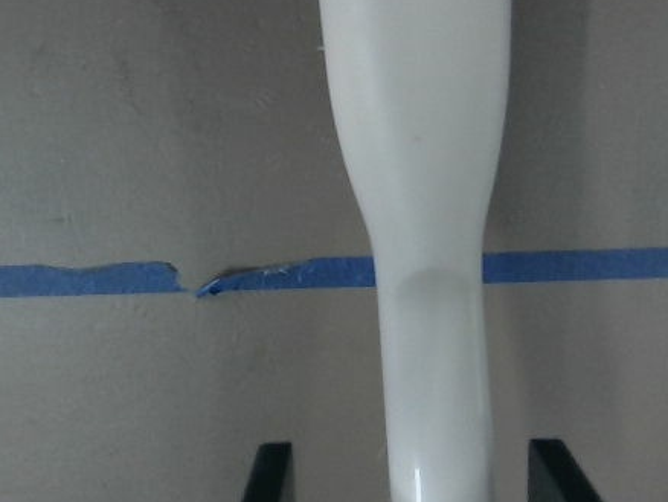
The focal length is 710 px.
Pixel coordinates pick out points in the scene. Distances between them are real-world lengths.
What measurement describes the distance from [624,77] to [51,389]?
0.634 ft

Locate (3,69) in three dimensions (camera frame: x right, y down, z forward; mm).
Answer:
(-88, -48, 190)

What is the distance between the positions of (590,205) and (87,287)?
0.490ft

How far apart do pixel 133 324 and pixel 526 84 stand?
0.134 metres

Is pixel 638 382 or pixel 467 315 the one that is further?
pixel 638 382

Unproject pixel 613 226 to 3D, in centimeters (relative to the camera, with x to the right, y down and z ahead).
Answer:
(8.2, -0.7, 20.6)

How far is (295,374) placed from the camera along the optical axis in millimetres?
222

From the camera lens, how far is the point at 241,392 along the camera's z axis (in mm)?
224

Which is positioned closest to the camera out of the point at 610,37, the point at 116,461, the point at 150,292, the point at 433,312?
the point at 433,312

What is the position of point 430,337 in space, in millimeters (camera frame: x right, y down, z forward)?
(20, 17, 143)

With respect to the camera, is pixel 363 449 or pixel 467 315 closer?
pixel 467 315

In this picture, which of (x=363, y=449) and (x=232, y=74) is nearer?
(x=232, y=74)

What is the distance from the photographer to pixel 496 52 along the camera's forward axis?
13.8 cm

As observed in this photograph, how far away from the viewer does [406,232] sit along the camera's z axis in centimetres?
14.2

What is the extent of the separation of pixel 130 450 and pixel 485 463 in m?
0.128

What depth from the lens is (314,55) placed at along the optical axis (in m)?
0.189

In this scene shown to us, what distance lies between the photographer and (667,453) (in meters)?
0.233

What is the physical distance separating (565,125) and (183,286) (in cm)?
11.9

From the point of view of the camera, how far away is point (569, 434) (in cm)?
23.0

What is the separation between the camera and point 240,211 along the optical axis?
0.668ft

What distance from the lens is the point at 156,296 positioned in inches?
8.37

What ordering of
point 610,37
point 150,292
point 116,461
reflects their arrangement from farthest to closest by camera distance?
1. point 116,461
2. point 150,292
3. point 610,37

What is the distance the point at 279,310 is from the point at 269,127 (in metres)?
0.056
